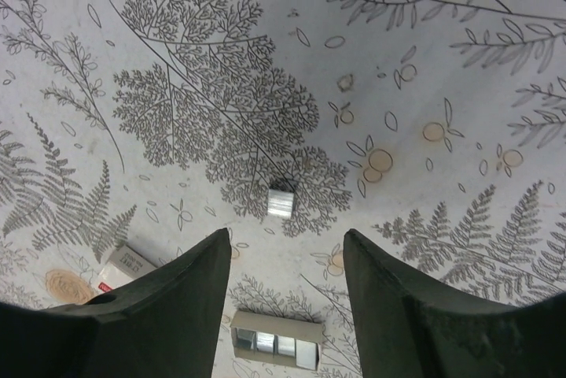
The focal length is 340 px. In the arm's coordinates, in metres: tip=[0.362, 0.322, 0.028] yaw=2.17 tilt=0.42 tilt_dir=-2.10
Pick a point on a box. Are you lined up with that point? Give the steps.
Box: pixel (128, 267)
Where the gripper would land: (294, 210)
Error right in the image ≈ -0.096 m
Error up in the image ≈ -0.043 m
Image right, in the arm's axes = (cos(yaw), sin(yaw)) = (cos(2.17), sin(2.17)) = (-0.564, 0.826)
Image up, in the arm's axes = (-sin(yaw), cos(yaw)) = (-0.826, -0.564)
Move = error right × image right + error up × image up = -0.096 × (-0.564, 0.826) + (-0.043) × (-0.826, -0.564) = (0.090, -0.055) m
Target = tip + move = (0.362, 0.322) + (0.090, -0.055) = (0.452, 0.267) m
Distance to move = √(0.090² + (-0.055)²) = 0.105 m
Lined up (within 0.02 m)? 0.105 ≥ 0.02, so no
